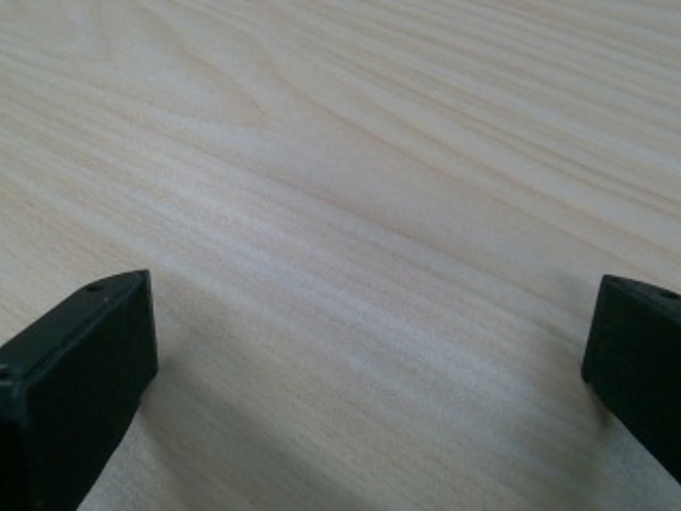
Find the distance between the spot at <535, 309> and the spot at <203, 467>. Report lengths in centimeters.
The distance is about 7.9 centimeters.
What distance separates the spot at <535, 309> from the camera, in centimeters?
Somewhere near 10.7 centimeters.
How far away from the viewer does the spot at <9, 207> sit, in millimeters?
I'd estimate 114 millimeters.
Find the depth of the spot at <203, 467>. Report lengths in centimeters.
Its depth is about 8.9 centimeters.
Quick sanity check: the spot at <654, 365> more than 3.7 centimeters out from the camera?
Yes.
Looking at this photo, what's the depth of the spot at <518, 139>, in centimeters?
Close to 13.0 centimeters.
